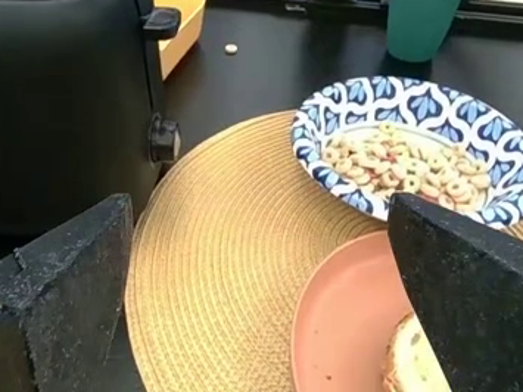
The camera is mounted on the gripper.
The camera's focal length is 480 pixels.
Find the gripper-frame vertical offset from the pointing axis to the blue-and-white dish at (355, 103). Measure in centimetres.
In the gripper's own frame, the vertical correction needed to align with the blue-and-white dish at (355, 103) is 6.7 centimetres down.

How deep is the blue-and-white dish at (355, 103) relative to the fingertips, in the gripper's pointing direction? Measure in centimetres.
The fingertips would draw even with the blue-and-white dish at (355, 103) after a forward move of 31.9 centimetres.

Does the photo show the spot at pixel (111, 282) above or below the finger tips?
The spot at pixel (111, 282) appears below the finger tips in the photo.

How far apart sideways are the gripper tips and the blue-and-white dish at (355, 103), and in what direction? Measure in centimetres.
Measured left/right from the fingertips, the blue-and-white dish at (355, 103) sits 11.3 centimetres right.

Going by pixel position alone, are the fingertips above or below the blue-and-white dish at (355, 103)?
In the shot, the fingertips are below the blue-and-white dish at (355, 103).

